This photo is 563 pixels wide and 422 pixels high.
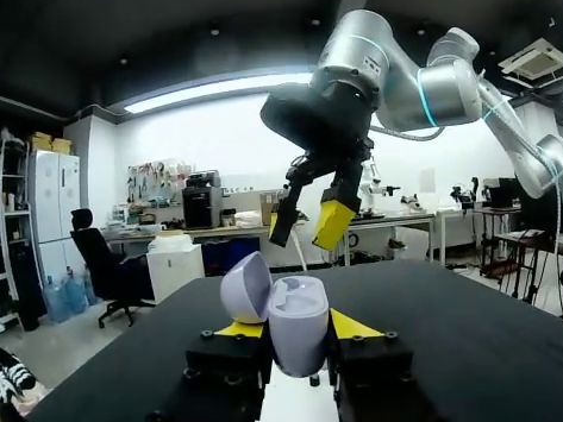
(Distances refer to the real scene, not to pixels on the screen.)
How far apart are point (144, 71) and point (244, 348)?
12.770 ft

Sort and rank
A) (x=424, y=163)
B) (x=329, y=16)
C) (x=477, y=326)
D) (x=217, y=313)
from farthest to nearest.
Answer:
(x=424, y=163) → (x=329, y=16) → (x=217, y=313) → (x=477, y=326)

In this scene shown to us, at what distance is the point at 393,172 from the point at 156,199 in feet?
10.58

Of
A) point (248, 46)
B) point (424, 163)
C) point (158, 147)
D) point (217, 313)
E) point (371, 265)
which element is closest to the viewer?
point (217, 313)

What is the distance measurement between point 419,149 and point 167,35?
3.71 m

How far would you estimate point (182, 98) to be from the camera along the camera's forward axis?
283.2cm

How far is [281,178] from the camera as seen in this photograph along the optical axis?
312.4 cm

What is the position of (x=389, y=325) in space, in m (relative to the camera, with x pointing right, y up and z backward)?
(0.162, -0.175, -0.329)

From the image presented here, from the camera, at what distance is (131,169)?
10.821ft

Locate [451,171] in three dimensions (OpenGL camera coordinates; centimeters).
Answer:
(239.0, 57.9, -293.9)

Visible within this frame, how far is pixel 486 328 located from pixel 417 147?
3.33 metres

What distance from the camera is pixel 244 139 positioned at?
3.18 metres

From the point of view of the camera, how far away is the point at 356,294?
1.564 ft

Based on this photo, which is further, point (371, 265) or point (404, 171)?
point (404, 171)

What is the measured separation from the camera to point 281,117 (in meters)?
0.24

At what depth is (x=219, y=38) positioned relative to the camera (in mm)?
2608

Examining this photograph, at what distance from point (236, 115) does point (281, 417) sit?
3436mm

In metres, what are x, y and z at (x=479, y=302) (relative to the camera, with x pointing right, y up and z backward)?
(0.342, -0.160, -0.317)

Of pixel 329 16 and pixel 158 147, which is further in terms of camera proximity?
pixel 158 147

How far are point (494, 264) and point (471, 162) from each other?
1647 mm

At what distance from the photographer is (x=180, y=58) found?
9.025 ft

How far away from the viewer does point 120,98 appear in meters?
2.83

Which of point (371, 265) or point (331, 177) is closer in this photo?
point (371, 265)
